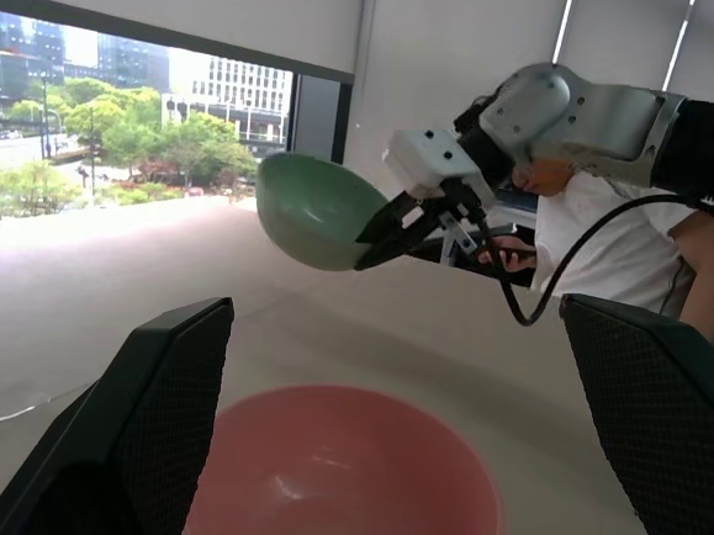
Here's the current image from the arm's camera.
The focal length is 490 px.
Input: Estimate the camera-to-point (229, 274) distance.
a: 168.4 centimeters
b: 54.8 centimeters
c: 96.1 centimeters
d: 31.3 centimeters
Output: b
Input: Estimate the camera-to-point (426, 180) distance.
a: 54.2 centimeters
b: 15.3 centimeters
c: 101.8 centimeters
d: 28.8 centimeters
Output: d
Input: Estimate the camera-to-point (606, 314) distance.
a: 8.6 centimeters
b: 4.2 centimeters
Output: a
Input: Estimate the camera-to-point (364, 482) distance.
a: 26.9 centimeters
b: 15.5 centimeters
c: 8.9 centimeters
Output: a
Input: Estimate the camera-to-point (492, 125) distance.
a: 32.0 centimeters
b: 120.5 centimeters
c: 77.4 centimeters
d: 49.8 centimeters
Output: a
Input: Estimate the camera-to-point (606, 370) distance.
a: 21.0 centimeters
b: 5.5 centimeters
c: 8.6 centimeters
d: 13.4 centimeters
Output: c
